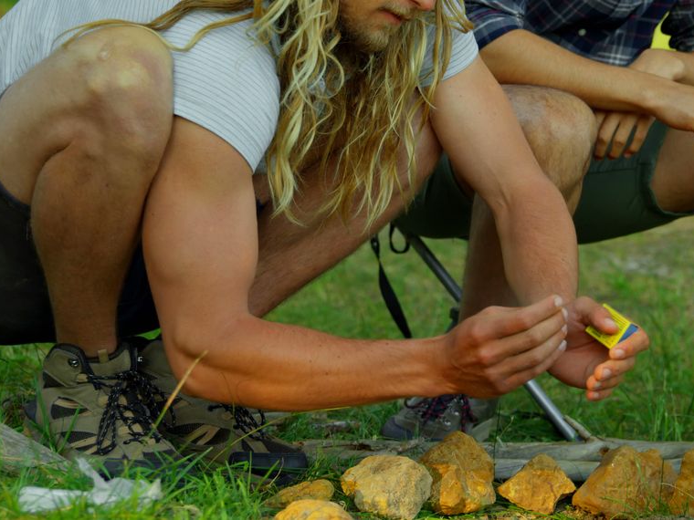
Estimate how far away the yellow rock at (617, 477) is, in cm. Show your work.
Endpoints: (575, 492), (662, 492)
Actual span ≈ 16.5 cm
Span in pixels = 662 - 575 = 87 px
Focal length ≈ 1170 px
Distance from the camera = focal length · actual span / span in pixels = 1170 · 16.5 / 87 = 221.9 cm
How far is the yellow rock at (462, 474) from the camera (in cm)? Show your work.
Endpoints: (458, 431), (458, 514)
Actual span ≈ 15.4 cm
Span in pixels = 514 - 431 = 83 px
Distance from the camera = focal length · actual span / span in pixels = 1170 · 15.4 / 83 = 217.1 cm
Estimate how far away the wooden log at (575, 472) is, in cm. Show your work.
Endpoints: (495, 471), (679, 469)
Actual span ≈ 38.1 cm
Span in pixels = √((679 - 495)² + (471 - 469)²) = 184 px
Distance from the camera = focal length · actual span / span in pixels = 1170 · 38.1 / 184 = 242.3 cm
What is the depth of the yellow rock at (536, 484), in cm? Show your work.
Endpoints: (510, 503), (556, 462)
Actual span ≈ 11.7 cm
Span in pixels = √((556 - 510)² + (503 - 462)²) = 62 px
Distance from the camera = focal length · actual span / span in pixels = 1170 · 11.7 / 62 = 220.8 cm
